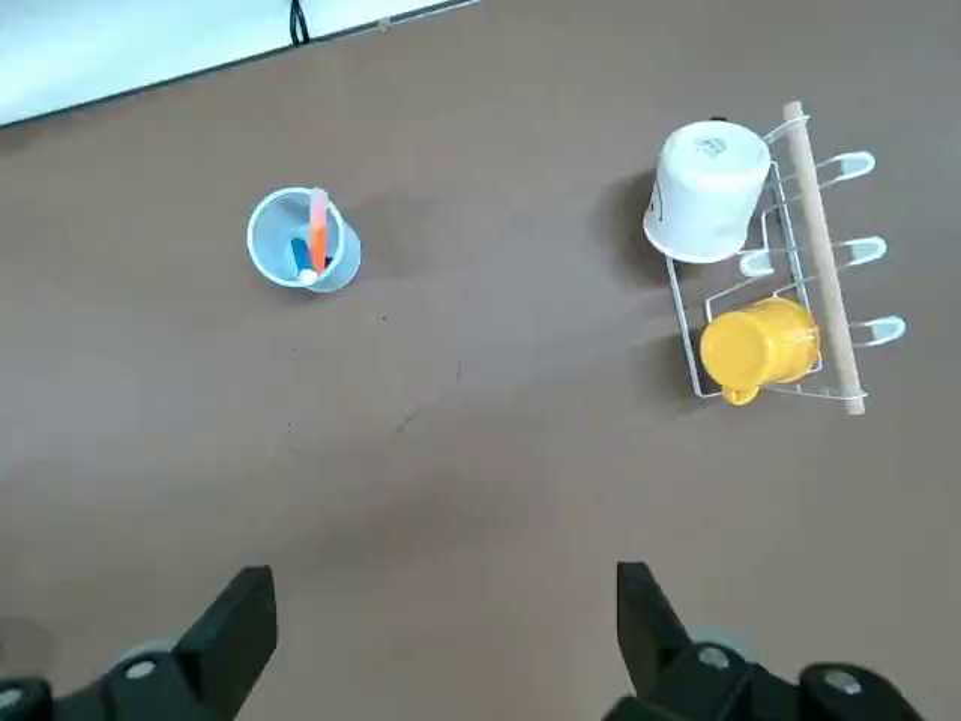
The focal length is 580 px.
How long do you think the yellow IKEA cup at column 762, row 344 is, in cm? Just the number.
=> 9.4
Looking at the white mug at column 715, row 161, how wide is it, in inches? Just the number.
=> 3.4
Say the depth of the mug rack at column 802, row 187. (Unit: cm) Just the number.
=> 45.5
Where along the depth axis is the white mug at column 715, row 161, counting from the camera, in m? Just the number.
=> 0.470
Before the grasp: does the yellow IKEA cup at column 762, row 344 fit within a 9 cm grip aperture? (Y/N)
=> Y
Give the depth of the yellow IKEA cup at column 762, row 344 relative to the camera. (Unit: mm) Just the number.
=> 459
